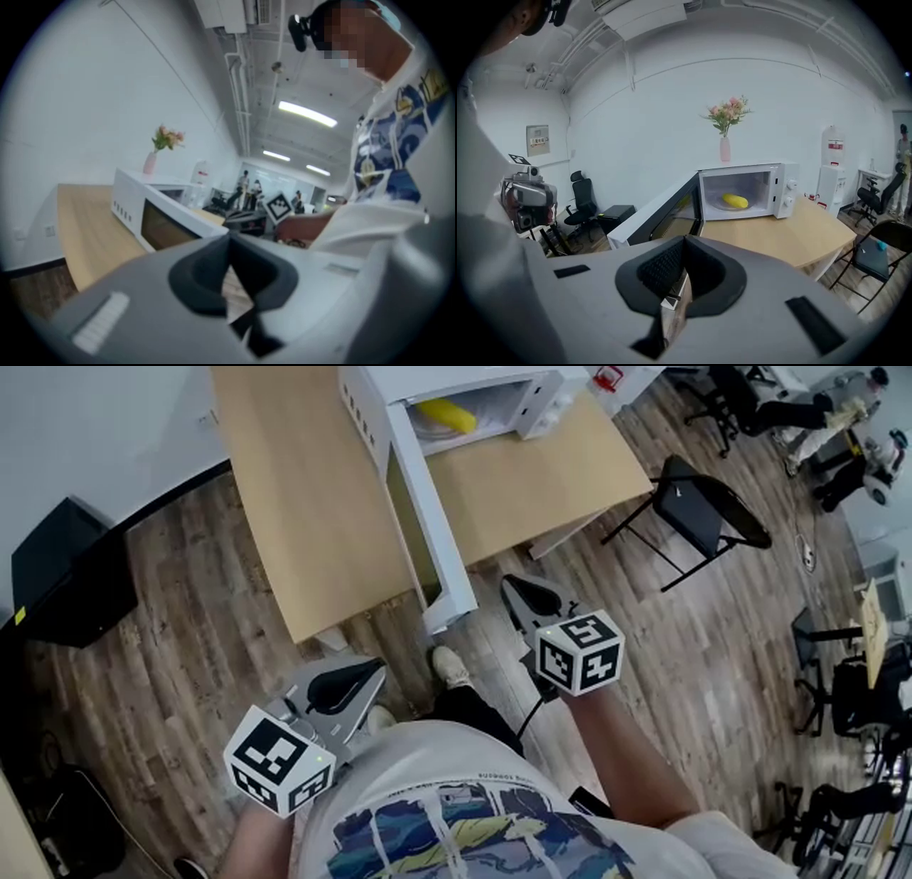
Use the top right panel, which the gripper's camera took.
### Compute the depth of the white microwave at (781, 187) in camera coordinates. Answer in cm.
35 centimeters

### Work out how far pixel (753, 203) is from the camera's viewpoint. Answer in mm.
474 millimeters

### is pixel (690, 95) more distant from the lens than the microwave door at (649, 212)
yes

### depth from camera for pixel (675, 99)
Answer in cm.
100 centimeters

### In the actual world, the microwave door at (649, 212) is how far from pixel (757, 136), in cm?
124 centimeters

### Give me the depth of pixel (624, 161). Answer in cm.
132 centimeters

